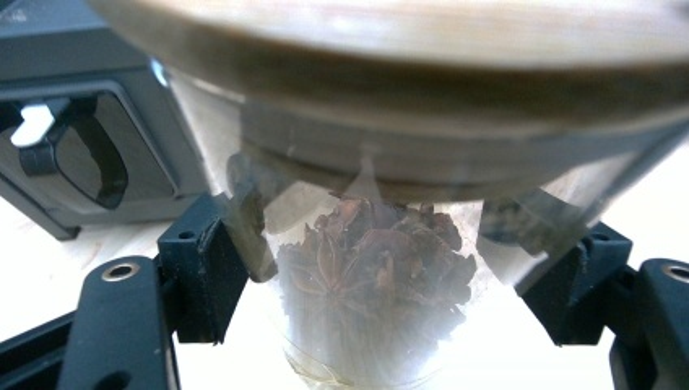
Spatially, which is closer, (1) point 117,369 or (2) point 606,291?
(1) point 117,369

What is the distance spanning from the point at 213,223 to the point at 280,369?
0.15 metres

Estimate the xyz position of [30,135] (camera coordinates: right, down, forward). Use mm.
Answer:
(-146, -28, 163)

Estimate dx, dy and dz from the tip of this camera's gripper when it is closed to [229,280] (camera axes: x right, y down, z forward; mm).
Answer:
(-37, 13, -29)

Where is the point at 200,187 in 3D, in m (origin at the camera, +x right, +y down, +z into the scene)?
(-0.093, -0.005, 0.228)

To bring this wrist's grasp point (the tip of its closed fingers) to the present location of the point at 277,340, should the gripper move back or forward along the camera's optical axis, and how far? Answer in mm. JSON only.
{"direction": "forward", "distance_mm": 94}

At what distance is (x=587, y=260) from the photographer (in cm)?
7.4

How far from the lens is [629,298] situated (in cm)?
7.1

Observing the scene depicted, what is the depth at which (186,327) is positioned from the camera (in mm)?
78

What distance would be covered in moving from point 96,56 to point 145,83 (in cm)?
2.1

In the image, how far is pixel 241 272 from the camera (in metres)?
0.09

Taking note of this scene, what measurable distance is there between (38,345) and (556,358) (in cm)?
23.2

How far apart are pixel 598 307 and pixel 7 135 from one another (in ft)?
0.86

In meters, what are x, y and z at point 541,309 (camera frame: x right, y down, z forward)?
(0.049, 0.028, 0.086)

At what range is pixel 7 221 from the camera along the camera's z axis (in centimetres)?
26.8

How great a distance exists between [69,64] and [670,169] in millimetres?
417

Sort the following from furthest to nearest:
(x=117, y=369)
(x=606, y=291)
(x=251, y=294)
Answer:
1. (x=251, y=294)
2. (x=606, y=291)
3. (x=117, y=369)

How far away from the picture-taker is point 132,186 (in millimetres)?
220

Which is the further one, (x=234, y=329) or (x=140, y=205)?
(x=140, y=205)

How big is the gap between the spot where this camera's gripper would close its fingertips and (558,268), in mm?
52

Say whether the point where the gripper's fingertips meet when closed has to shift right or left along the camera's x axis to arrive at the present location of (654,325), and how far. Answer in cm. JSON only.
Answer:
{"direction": "right", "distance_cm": 4.4}

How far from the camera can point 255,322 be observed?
21.4 centimetres

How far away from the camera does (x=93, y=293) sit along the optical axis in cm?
6.2

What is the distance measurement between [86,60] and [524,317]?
0.883 feet

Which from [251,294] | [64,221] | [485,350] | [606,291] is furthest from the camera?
[64,221]

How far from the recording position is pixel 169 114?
7.25 inches

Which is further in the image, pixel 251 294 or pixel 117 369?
pixel 251 294
